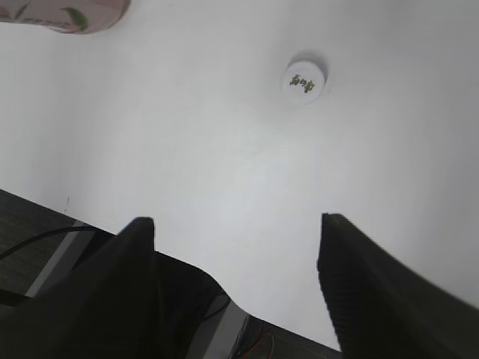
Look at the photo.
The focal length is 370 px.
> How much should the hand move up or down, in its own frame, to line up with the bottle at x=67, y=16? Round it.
You'd move 6 centimetres up.
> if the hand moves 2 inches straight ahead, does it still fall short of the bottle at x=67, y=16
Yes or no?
Yes.
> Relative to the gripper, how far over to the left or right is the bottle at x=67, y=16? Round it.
Probably 10 centimetres left.
